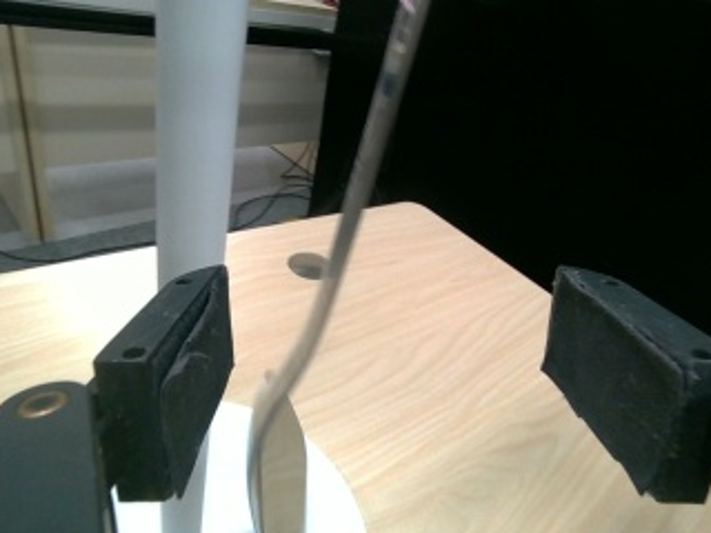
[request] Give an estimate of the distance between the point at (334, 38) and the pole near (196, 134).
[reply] Roughly 123.5 centimetres.
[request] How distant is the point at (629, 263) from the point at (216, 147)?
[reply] Roughly 122.2 centimetres.
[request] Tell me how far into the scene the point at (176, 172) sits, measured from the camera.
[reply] Roughly 11.4 centimetres.
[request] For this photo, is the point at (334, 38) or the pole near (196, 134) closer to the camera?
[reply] The pole near (196, 134).
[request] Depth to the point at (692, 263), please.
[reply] Roughly 104.5 centimetres.
